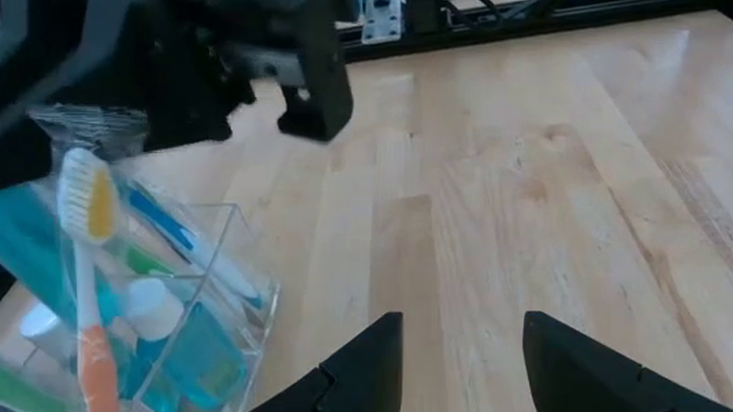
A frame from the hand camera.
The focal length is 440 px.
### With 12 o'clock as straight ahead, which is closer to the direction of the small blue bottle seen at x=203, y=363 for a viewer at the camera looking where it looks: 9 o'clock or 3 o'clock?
9 o'clock.

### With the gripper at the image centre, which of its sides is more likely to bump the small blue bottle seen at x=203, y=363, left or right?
Left.

